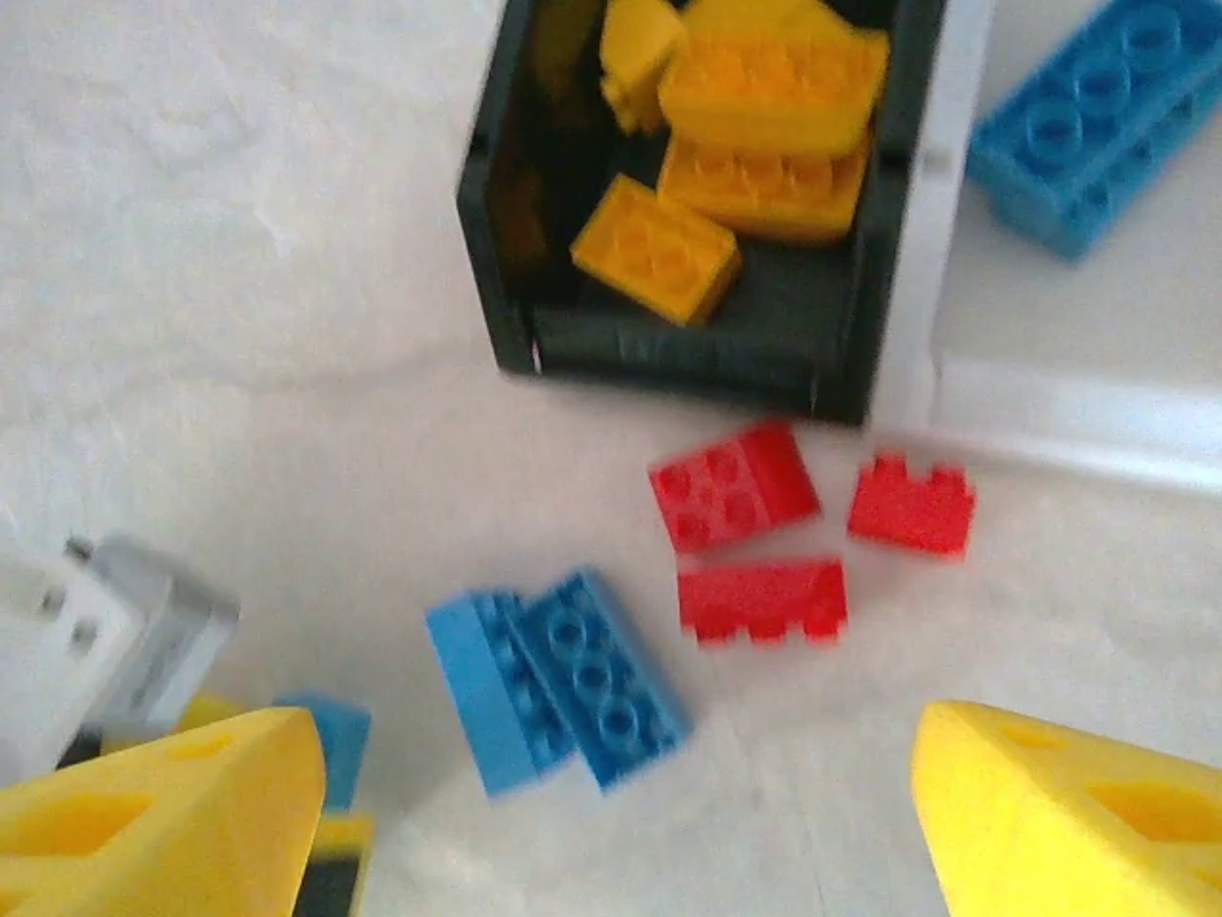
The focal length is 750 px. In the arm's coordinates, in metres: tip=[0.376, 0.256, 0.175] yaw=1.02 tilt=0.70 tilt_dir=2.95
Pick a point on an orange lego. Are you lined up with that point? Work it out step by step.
Orange lego: pixel (791, 199)
Where the gripper would land if lowered straight down: (754, 656)
Error right in the picture ≈ 0.021 m
Error up in the picture ≈ 0.143 m
Picture right, in the arm's axes = (cos(yaw), sin(yaw)) = (cos(1.02), sin(1.02)) = (0.523, 0.852)
Picture up, in the arm's axes = (-sin(yaw), cos(yaw)) = (-0.852, 0.523)
Move = error right × picture right + error up × picture up = 0.021 × (0.523, 0.852) + 0.143 × (-0.852, 0.523) = (-0.111, 0.093) m
Target = tip + move = (0.376, 0.256) + (-0.111, 0.093) = (0.265, 0.349) m
Distance to move = √((-0.111)² + 0.093²) = 0.145 m
Lined up (within 0.02 m)? 0.145 ≥ 0.02, so no
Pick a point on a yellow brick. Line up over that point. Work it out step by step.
Yellow brick: pixel (646, 247)
Where the gripper would land if lowered straight down: (754, 656)
Error right in the picture ≈ -0.027 m
Error up in the picture ≈ 0.134 m
Picture right, in the arm's axes = (cos(yaw), sin(yaw)) = (cos(1.02), sin(1.02)) = (0.523, 0.852)
Picture up, in the arm's axes = (-sin(yaw), cos(yaw)) = (-0.852, 0.523)
Move = error right × picture right + error up × picture up = -0.027 × (0.523, 0.852) + 0.134 × (-0.852, 0.523) = (-0.128, 0.047) m
Target = tip + move = (0.376, 0.256) + (-0.128, 0.047) = (0.248, 0.303) m
Distance to move = √((-0.128)² + 0.047²) = 0.136 m
Lined up before the move (within 0.02 m)? 0.136 ≥ 0.02, so no
